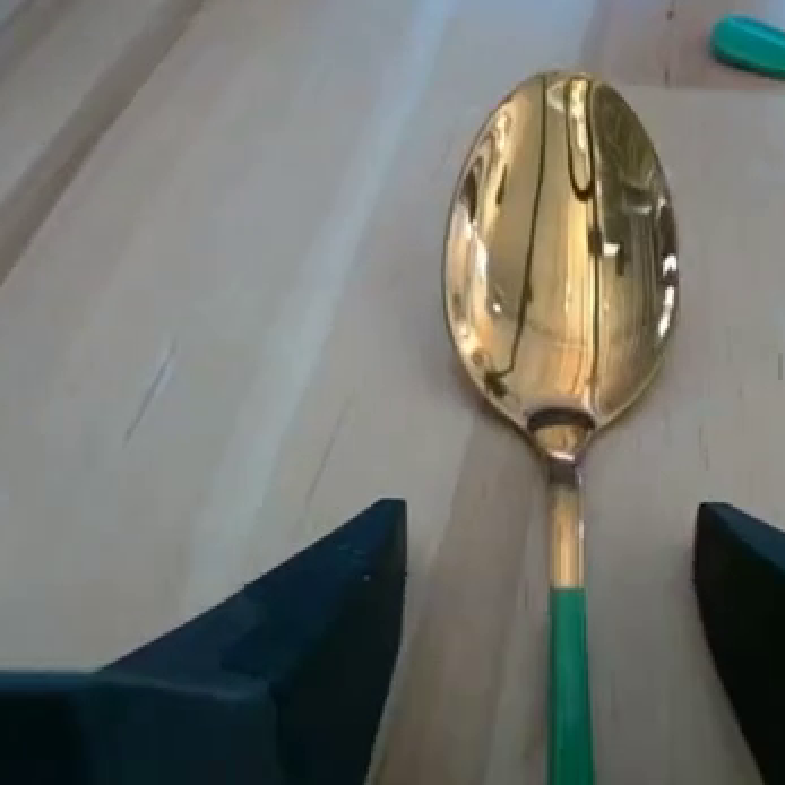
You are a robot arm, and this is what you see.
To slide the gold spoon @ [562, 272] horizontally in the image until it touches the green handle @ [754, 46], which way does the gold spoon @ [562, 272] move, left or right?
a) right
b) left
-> a
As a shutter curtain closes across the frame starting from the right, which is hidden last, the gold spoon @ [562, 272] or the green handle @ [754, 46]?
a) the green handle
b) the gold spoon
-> b
